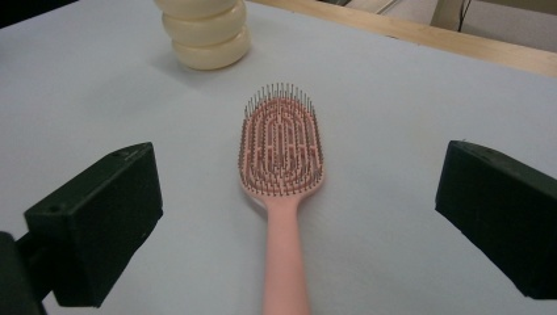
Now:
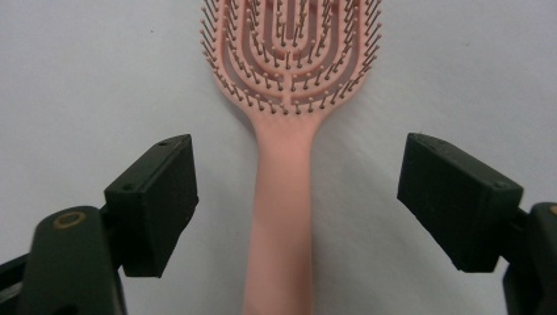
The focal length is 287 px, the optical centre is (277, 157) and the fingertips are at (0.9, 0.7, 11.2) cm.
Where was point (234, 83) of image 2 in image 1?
[254, 186]
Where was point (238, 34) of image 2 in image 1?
[254, 165]
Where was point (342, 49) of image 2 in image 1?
[307, 168]
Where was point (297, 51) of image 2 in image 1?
[285, 171]
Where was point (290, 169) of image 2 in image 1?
[286, 221]
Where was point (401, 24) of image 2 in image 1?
[338, 160]
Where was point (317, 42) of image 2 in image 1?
[295, 167]
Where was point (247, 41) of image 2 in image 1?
[259, 169]
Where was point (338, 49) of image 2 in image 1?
[306, 169]
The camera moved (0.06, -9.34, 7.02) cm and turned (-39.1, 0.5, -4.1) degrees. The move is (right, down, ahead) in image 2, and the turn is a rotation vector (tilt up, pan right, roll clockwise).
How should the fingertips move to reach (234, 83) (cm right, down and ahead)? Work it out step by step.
Same point in image 1: (254, 186)
Lens distortion: small
Corrected for the turn = (254, 186) rotated by (39.1, -0.5, 4.1) degrees = (252, -34)
Parallax in y = -34 − 83 = -117 px
Pixels from centre = -34 − 157 = -191 px
Depth = (focal length × move down − pixels from centre × move ahead) / parallax = (287 × (-9.34) − (-191) × 7.02) / (-117) = (-2680.58 − (-1340.82)) / (-117) = -1339.76 / (-117) = 11.5 cm
Right of the camera = (x − centre x) × depth / focal length = (234 − 277) × 11.5 / 287 = -1.7 cm
Down from the camera = (y − centre y) × depth / focal length = (83 − 157) × 11.5 / 287 = -3.0 cm
From the fingertips = (right, down, depth) − fingertips = (-1.7, -3.0, 11.5) − (0.9, 0.7, 11.2) = (-2.6, -3.7, 0.3) cm
Is that point where the fingertips would close? no
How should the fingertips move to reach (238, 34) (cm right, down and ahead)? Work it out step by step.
Same point in image 1: (254, 165)
Lens distortion: small
Corrected for the turn = (254, 165) rotated by (39.1, -0.5, 4.1) degrees = (253, -66)
Parallax in y = -66 − 34 = -100 px
Pixels from centre = -66 − 157 = -223 px
Depth = (focal length × move down − pixels from centre × move ahead) / parallax = (287 × (-9.34) − (-223) × 7.02) / (-100) = (-2680.58 − (-1565.46)) / (-100) = -1115.12 / (-100) = 11.2 cm
Right of the camera = (x − centre x) × depth / focal length = (238 − 277) × 11.2 / 287 = -1.5 cm
Down from the camera = (y − centre y) × depth / focal length = (34 − 157) × 11.2 / 287 = -4.8 cm
From the fingertips = (right, down, depth) − fingertips = (-1.5, -4.8, 11.2) − (0.9, 0.7, 11.2) = (-2.4, -5.5, 0.0) cm
Is that point where the fingertips would close? no
